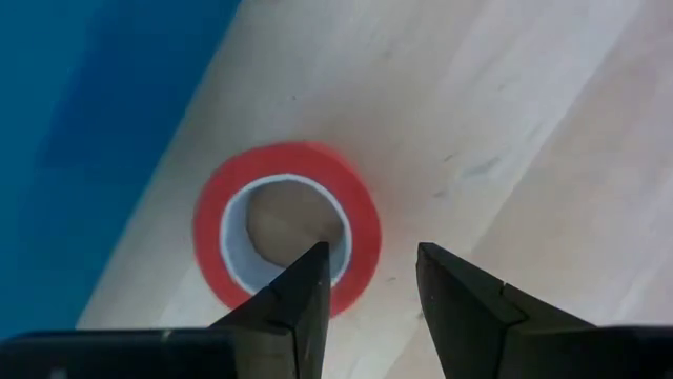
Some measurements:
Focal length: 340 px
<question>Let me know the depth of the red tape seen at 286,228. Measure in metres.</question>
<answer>0.131 metres</answer>
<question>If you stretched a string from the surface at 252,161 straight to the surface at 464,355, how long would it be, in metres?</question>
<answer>0.074 metres</answer>
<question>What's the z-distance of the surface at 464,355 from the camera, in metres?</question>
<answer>0.074 metres</answer>
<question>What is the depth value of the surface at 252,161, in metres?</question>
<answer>0.101 metres</answer>
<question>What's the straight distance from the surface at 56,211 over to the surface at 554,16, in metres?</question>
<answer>0.196 metres</answer>
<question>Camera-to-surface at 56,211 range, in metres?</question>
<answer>0.130 metres</answer>
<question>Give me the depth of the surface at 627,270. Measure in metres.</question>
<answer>0.135 metres</answer>
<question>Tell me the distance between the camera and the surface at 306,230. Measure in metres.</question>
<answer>0.131 metres</answer>
